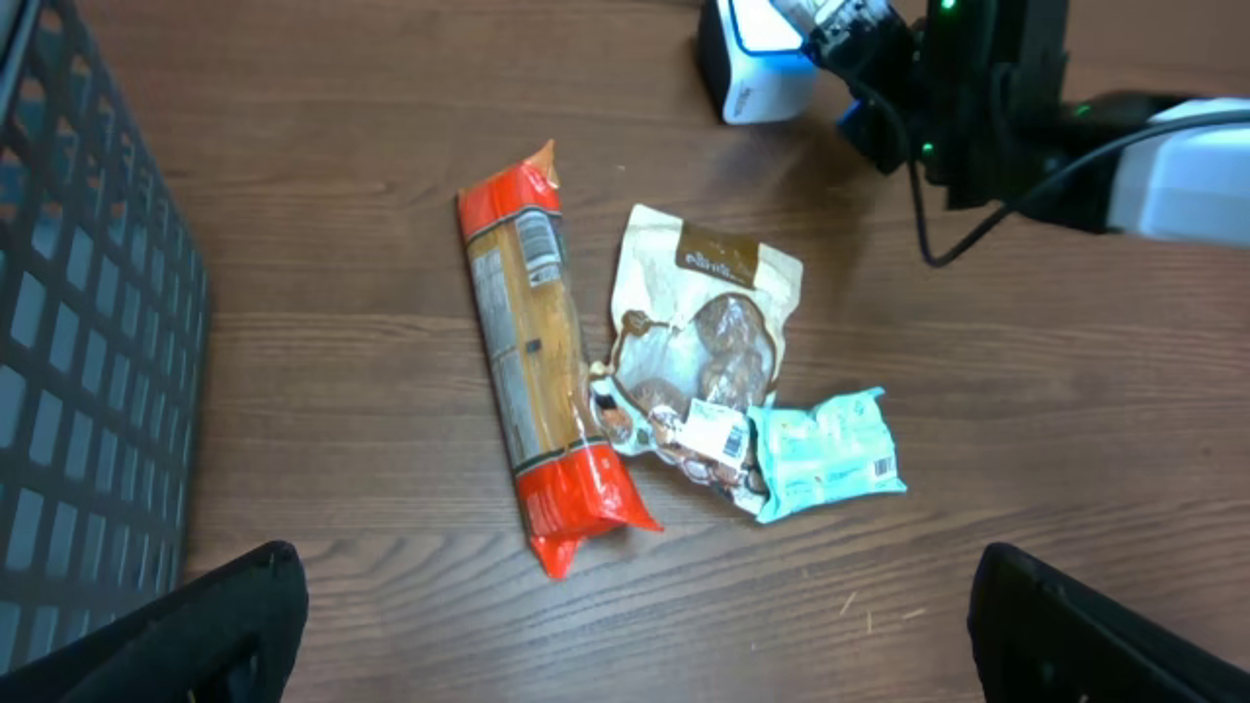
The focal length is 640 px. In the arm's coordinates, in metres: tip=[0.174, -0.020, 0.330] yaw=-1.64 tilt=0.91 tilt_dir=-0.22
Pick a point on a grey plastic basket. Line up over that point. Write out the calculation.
Grey plastic basket: at (102, 266)
Going straight down, the gripper lands at: (516, 631)
Offset right in the picture ≈ -0.195 m
Offset up in the picture ≈ 0.135 m
Picture right, in the arm's axes = (cos(yaw), sin(yaw)) = (cos(-1.64), sin(-1.64)) = (-0.069, -0.998)
Picture up, in the arm's axes = (-sin(yaw), cos(yaw)) = (0.998, -0.069)
Move = offset right * picture right + offset up * picture up = -0.195 * (-0.069, -0.998) + 0.135 * (0.998, -0.069) = (0.148, 0.185) m
Goal = tip + move = (0.174, -0.020) + (0.148, 0.185) = (0.322, 0.165) m
Distance to move = sqrt(0.148^2 + 0.185^2) = 0.237 m
Lined up before the move (within 0.02 m)? 0.237 >= 0.02, so no
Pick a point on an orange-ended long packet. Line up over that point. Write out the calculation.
Orange-ended long packet: at (575, 485)
Going straight down, the gripper lands at: (516, 631)
Offset right in the picture ≈ 0.026 m
Offset up in the picture ≈ 0.082 m
Picture right, in the arm's axes = (cos(yaw), sin(yaw)) = (cos(-1.64), sin(-1.64)) = (-0.069, -0.998)
Picture up, in the arm's axes = (-sin(yaw), cos(yaw)) = (0.998, -0.069)
Move = offset right * picture right + offset up * picture up = 0.026 * (-0.069, -0.998) + 0.082 * (0.998, -0.069) = (0.080, -0.032) m
Goal = tip + move = (0.174, -0.020) + (0.080, -0.032) = (0.254, -0.052) m
Distance to move = sqrt(0.080^2 + (-0.032)^2) = 0.086 m
Lined up before the move (within 0.02 m)? 0.086 >= 0.02, so no
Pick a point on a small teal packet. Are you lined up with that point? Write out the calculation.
Small teal packet: at (827, 446)
Going straight down, the gripper lands at: (516, 631)
Offset right in the picture ≈ 0.210 m
Offset up in the picture ≈ 0.126 m
Picture right, in the arm's axes = (cos(yaw), sin(yaw)) = (cos(-1.64), sin(-1.64)) = (-0.069, -0.998)
Picture up, in the arm's axes = (-sin(yaw), cos(yaw)) = (0.998, -0.069)
Move = offset right * picture right + offset up * picture up = 0.210 * (-0.069, -0.998) + 0.126 * (0.998, -0.069) = (0.111, -0.218) m
Goal = tip + move = (0.174, -0.020) + (0.111, -0.218) = (0.285, -0.238) m
Distance to move = sqrt(0.111^2 + (-0.218)^2) = 0.245 m
Lined up (within 0.02 m)? 0.245 >= 0.02, so no
